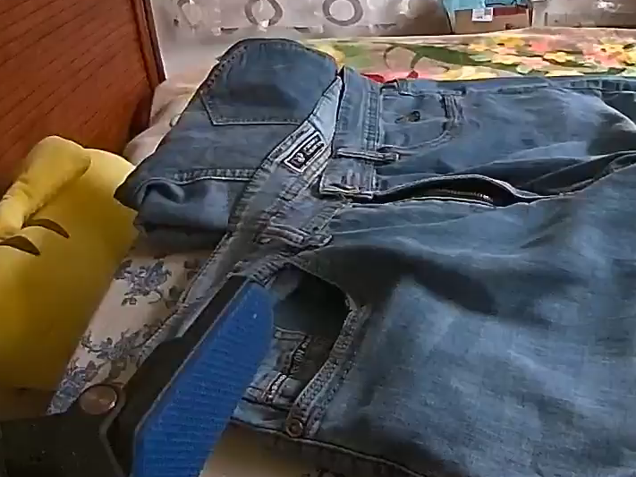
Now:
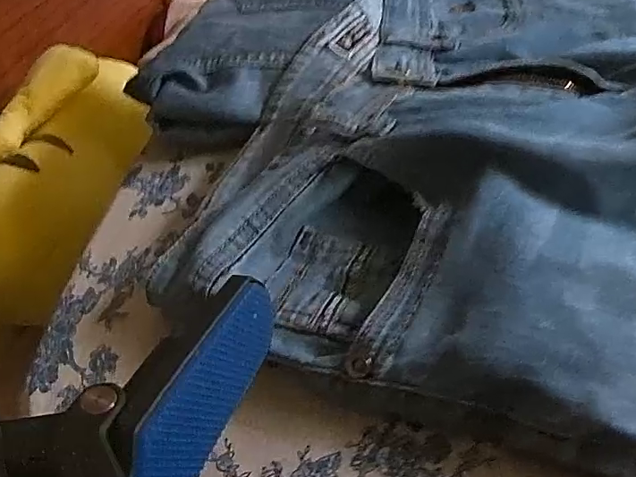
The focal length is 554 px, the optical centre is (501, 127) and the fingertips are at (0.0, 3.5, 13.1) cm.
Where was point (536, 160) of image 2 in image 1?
[441, 271]
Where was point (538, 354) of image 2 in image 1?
[424, 425]
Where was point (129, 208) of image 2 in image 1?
[121, 296]
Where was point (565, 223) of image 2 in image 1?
[463, 321]
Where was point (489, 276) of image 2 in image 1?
[394, 365]
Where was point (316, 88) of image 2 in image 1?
[273, 201]
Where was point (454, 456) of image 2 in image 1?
out of view
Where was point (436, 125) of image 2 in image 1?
[363, 241]
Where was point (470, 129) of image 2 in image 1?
[392, 244]
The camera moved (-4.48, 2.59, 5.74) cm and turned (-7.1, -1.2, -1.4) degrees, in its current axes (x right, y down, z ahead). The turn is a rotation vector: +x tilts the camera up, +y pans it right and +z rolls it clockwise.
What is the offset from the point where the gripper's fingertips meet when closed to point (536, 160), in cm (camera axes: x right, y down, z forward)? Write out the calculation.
Match in image 1: (441, 271)
Lens distortion: small
Corrected for the turn = (441, 271) rotated by (7.1, 1.2, 1.4) degrees = (451, 198)
Parallax in x = 451 - 536 = -85 px
Pixels from centre = 451 - 501 = -50 px
Depth = (focal length * move right - pixels from centre * move ahead) / parallax = (554 * (-4.48) - (-50) * 5.74) / (-85) = (-2481.92 - (-287)) / (-85) = -2194.92 / (-85) = 25.8 cm
Right of the camera = (x - centre x) * depth / focal length = (536 - 501) * 25.8 / 554 = 1.6 cm
Down from the camera = (y - centre y) * depth / focal length = (160 - 127) * 25.8 / 554 = 1.5 cm
From the fingertips = (right, down, depth) - fingertips = (1.6, 1.5, 25.8) - (0.0, 3.5, 13.1) = (1.6, -2.0, 12.7) cm
Between the fingers? no
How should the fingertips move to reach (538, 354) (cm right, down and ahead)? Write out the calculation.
Match in image 1: (424, 425)
Lens distortion: too large to triangulate
Depth ≈ 17.8 cm
Right of the camera ≈ 1.3 cm
Down from the camera ≈ 7.8 cm
From the fingertips = (right, down, depth) - fingertips = (1.3, 7.8, 17.8) - (0.0, 3.5, 13.1) = (1.3, 4.3, 4.7) cm
Between the fingers? no
